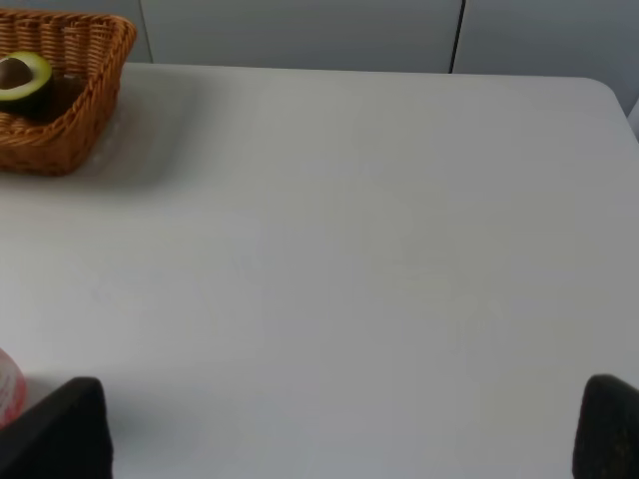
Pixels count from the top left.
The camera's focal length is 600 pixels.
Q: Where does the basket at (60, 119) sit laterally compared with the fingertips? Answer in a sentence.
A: The side offset from the fingertips to the basket at (60, 119) works out to 8.2 in to the left.
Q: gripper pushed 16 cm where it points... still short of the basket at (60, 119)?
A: yes
